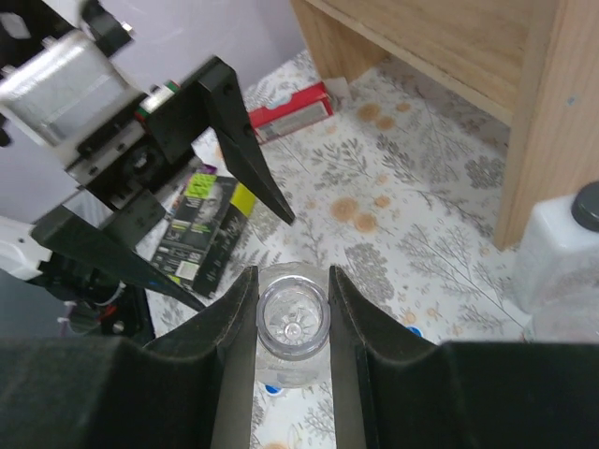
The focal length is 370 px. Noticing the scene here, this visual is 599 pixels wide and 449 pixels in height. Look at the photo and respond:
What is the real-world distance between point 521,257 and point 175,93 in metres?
0.32

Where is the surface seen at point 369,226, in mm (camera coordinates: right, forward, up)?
(94, 500, 2)

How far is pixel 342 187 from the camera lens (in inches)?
21.53

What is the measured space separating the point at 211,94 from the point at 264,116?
16.41 inches

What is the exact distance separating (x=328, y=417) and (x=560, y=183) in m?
0.34

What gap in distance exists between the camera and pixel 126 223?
24.2cm

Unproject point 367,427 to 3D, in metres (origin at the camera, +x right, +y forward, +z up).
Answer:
(0.012, 0.065, -0.036)

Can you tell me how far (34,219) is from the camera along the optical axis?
808mm

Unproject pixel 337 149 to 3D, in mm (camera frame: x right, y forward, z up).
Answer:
(60, 585, 126)

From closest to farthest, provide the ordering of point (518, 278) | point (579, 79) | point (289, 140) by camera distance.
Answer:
point (579, 79) < point (518, 278) < point (289, 140)

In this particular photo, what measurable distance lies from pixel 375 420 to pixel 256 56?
0.82m

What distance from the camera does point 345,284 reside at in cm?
12.1

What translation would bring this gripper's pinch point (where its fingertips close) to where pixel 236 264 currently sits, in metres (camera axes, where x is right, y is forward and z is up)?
(-0.094, 0.403, -0.034)

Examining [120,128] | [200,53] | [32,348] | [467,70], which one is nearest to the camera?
[32,348]

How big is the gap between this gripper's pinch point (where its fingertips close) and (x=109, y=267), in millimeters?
130

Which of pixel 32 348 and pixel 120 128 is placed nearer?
pixel 32 348

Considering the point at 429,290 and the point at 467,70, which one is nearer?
the point at 467,70

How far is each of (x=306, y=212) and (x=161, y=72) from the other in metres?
0.42

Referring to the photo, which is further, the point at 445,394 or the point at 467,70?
the point at 467,70

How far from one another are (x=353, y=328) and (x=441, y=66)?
28.6 centimetres

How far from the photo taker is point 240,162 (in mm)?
261

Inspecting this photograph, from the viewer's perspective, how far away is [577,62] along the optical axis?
222 millimetres

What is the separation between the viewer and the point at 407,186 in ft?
1.67

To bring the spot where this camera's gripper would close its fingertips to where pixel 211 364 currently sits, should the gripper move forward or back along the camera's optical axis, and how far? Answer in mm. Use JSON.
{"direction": "back", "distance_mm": 92}

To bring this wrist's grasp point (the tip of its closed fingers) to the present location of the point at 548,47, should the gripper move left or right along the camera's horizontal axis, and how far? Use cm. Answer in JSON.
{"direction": "right", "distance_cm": 13.9}

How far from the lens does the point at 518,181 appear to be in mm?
306

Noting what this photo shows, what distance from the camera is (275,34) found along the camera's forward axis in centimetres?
75.1
